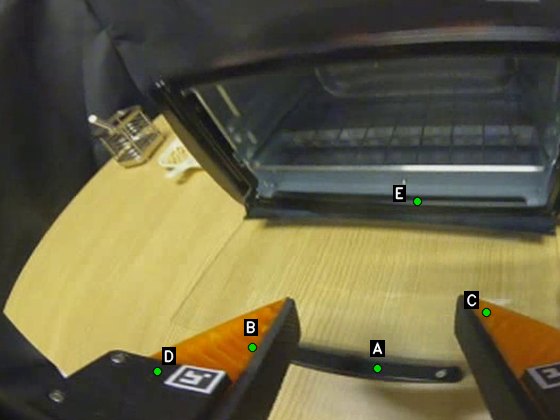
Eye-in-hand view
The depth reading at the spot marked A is 215 mm.
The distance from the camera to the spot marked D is 86 mm.
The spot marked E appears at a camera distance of 266 mm.
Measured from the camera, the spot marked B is 111 mm away.
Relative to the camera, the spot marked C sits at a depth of 110 mm.
